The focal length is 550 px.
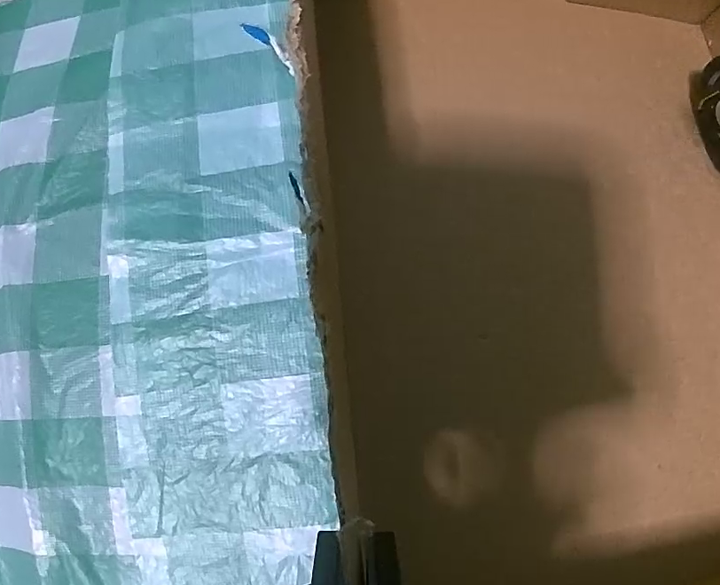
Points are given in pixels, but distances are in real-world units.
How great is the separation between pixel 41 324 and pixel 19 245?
40mm

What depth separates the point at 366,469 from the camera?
199 mm

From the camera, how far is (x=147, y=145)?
0.22 metres

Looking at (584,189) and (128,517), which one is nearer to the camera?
(128,517)

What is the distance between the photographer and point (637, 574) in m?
0.19

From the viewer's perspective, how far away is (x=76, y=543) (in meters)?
0.19

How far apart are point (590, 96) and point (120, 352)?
0.24 m

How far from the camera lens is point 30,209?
0.709 feet

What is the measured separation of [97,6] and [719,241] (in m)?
0.33

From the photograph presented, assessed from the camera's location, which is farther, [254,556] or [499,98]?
[499,98]

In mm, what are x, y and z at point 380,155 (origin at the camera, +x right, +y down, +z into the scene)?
(9, -57, 221)

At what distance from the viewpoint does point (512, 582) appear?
0.19 m

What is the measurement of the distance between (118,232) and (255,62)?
0.316ft

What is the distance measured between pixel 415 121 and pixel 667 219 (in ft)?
0.40

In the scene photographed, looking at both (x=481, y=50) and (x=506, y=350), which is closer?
(x=506, y=350)

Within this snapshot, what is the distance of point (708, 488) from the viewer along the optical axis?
0.663ft

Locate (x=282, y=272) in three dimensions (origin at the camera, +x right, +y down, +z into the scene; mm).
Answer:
(-30, -8, 214)

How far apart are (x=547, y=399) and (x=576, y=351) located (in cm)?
2.4

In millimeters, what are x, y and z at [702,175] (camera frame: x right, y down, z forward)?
(168, -67, 228)

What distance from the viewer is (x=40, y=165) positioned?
22.0 centimetres

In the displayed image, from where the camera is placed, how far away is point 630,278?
21.7 centimetres
